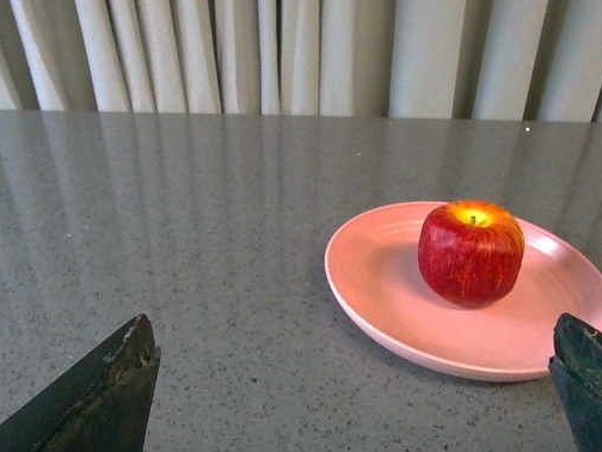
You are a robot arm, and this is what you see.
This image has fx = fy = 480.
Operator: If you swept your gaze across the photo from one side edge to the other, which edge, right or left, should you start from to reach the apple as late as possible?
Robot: Left.
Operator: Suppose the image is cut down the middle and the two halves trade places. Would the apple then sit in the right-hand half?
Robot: No.
